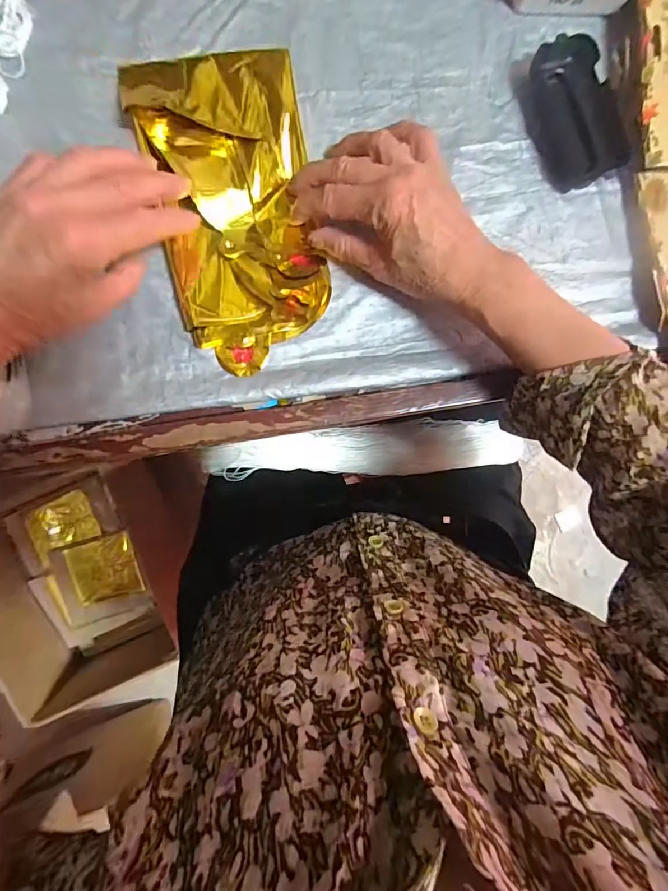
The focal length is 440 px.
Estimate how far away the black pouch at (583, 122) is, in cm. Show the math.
Endpoints: (545, 42), (594, 181)
True span ≈ 12.0 cm
Span in the image = √((594 − 545)² + (181 − 42)²) = 147 px
Distance = focal length × true span ÷ span in the image = 440 × 12.0 ÷ 147 = 35.9 cm
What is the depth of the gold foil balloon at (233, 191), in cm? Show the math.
Endpoints: (195, 55), (254, 374)
True span ≈ 24.8 cm
Span in the image = √((254 − 195)² + (374 − 55)²) = 324 px
Distance = focal length × true span ÷ span in the image = 440 × 24.8 ÷ 324 = 33.7 cm
